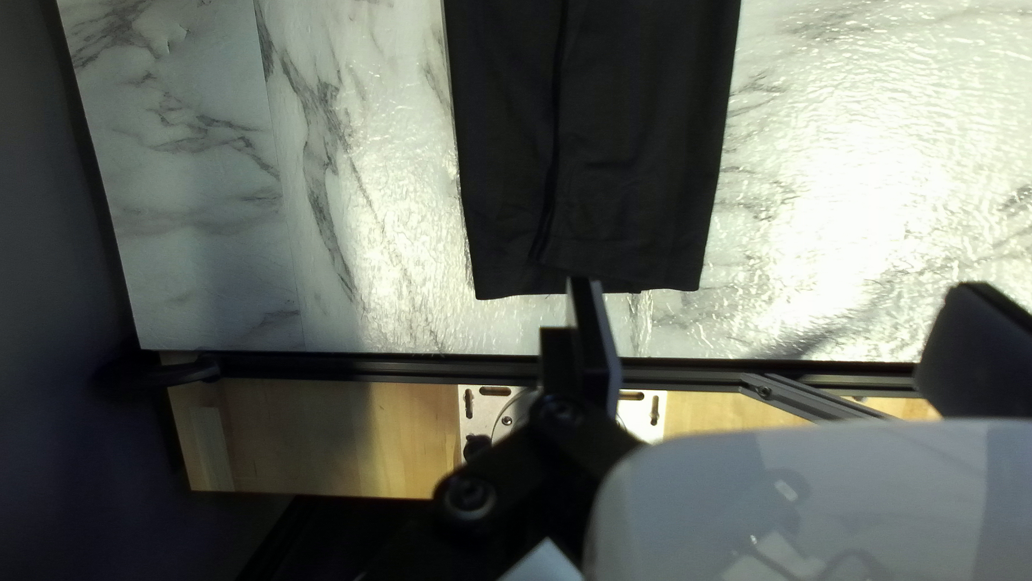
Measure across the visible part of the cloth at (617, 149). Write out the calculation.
Actual span ≈ 19.9 cm
Opposite edges: (457, 149), (720, 149)
Span in pixels = 720 - 457 = 263 px
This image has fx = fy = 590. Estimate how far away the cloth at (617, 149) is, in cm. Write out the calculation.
Depth = focal length * actual span / span in pixels = 590 * 19.9 / 263 = 44.6 cm
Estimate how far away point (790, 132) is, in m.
0.44
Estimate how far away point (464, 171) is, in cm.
46.1
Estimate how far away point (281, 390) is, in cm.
55.8
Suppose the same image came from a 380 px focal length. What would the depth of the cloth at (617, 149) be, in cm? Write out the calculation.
Depth = focal length * actual span / span in pixels = 380 * 19.9 / 263 = 28.8 cm
